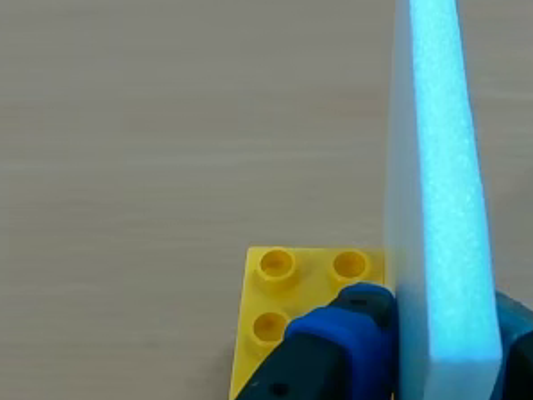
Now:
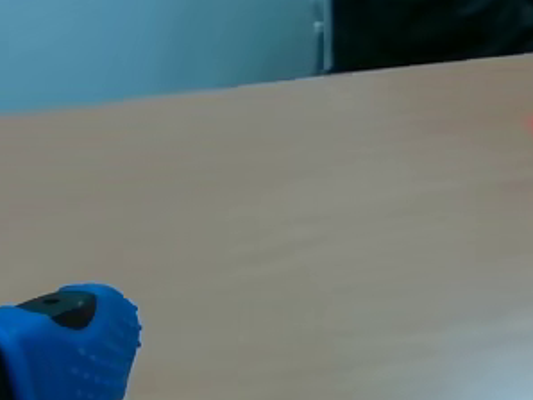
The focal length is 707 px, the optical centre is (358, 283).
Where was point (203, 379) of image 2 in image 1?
out of view
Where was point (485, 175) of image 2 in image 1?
out of view
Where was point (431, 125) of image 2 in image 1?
out of view
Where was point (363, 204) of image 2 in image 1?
out of view
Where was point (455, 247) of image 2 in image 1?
out of view
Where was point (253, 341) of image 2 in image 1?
out of view
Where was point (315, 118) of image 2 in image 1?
out of view
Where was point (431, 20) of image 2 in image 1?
out of view
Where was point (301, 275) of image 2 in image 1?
out of view
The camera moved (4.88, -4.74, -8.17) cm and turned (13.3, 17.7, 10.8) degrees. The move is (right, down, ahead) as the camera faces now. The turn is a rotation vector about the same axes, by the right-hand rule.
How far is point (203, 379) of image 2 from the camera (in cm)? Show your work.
Match in image 1: out of view, so can't triangulate
Depth ≈ 30.6 cm
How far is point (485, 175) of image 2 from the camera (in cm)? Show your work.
Match in image 1: out of view, so can't triangulate
Depth ≈ 41.9 cm
